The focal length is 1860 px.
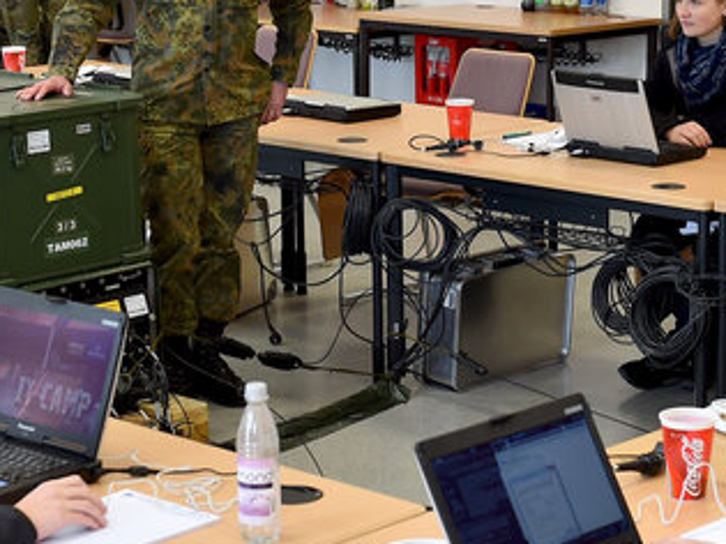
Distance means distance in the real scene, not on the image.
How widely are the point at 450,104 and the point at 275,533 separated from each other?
126 inches

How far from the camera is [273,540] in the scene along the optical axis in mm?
2591

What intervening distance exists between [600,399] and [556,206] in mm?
684

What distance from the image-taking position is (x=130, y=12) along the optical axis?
1029cm

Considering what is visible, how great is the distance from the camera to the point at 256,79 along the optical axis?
530 centimetres

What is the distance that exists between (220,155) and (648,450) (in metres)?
2.65

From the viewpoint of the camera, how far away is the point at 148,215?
208 inches

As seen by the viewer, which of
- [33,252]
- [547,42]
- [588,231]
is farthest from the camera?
[547,42]

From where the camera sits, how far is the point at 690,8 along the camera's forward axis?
5.30m

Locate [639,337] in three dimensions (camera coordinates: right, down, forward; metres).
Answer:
(0.78, 0.19, 5.22)

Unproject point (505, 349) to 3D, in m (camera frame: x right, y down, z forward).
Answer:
(0.44, 0.24, 5.72)

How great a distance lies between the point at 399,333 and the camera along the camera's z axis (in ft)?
18.6

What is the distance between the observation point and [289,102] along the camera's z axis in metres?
6.37

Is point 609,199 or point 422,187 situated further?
point 422,187

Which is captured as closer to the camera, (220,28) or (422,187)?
(220,28)

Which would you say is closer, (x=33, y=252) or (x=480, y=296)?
(x=33, y=252)

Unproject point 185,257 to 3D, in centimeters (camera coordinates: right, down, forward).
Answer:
(-49, -4, 525)

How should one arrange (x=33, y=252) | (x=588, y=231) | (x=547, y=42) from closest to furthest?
(x=33, y=252), (x=588, y=231), (x=547, y=42)

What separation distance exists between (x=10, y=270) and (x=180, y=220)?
2.62 ft

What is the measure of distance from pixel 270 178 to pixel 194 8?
1.11m

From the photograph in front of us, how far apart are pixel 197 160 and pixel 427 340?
3.03ft

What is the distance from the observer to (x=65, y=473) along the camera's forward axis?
112 inches

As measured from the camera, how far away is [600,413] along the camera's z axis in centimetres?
535
